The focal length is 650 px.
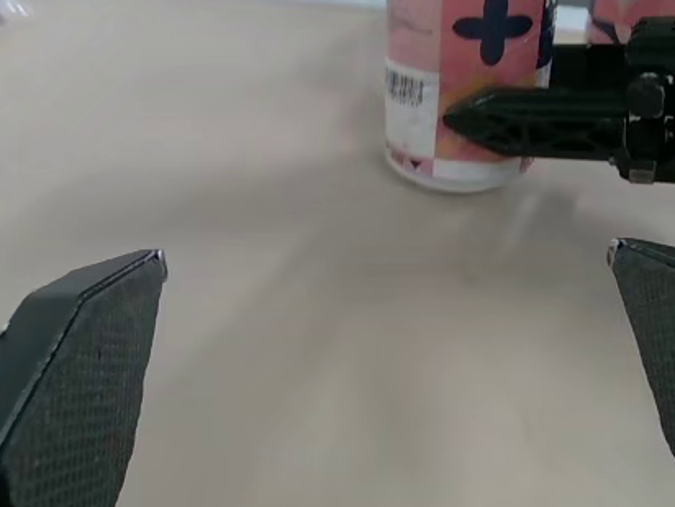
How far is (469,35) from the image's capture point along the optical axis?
9.66 inches

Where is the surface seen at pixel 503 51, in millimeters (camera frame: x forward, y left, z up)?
(248, -66, 80)

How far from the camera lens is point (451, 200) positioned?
295 millimetres

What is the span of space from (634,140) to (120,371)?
202 mm

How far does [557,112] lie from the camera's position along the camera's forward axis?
23.8 centimetres

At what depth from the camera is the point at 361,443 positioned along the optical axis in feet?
0.598

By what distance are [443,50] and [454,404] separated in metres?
0.138

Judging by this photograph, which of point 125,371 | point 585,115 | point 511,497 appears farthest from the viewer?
point 585,115

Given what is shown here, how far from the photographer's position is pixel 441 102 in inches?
10.34

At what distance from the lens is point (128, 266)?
0.091m

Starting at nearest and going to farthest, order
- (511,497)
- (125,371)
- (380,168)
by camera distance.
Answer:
(125,371), (511,497), (380,168)

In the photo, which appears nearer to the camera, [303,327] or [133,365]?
[133,365]

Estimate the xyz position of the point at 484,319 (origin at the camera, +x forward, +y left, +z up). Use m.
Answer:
(0.225, -0.051, -0.023)

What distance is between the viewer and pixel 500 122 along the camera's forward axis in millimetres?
251

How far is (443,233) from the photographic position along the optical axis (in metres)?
0.273

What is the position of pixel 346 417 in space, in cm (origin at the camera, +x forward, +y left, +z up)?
(19.0, -0.3, -4.7)

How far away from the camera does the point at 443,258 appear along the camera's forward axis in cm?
25.7

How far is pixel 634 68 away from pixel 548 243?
0.251 ft

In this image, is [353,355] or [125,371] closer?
[125,371]

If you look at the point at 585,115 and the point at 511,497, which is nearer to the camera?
the point at 511,497

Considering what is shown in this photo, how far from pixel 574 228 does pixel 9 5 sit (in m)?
0.562

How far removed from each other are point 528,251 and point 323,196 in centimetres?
9.7

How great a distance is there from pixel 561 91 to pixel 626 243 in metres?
0.159
